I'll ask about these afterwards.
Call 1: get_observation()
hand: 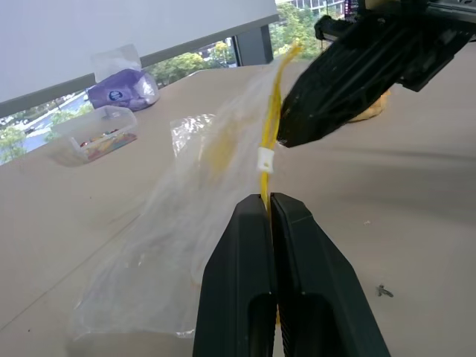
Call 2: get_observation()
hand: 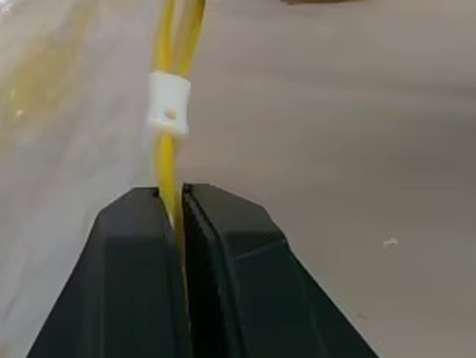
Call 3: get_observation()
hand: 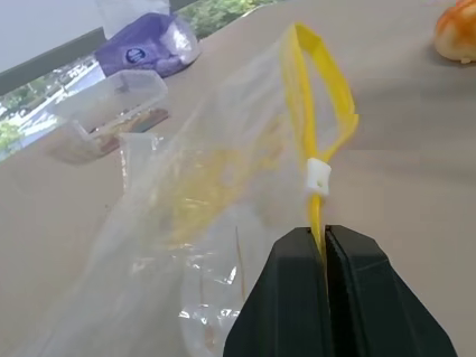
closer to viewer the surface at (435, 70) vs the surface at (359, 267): The surface at (359, 267).
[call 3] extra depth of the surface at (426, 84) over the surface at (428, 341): 0.242 m.
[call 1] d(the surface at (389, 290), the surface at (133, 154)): 0.336 m.
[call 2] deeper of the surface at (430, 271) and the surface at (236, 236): The surface at (430, 271).
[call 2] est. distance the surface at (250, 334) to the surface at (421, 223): 0.150 m.
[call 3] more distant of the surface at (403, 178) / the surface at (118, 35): The surface at (118, 35).
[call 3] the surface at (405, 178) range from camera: 0.218 m.
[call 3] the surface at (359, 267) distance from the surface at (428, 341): 0.017 m.
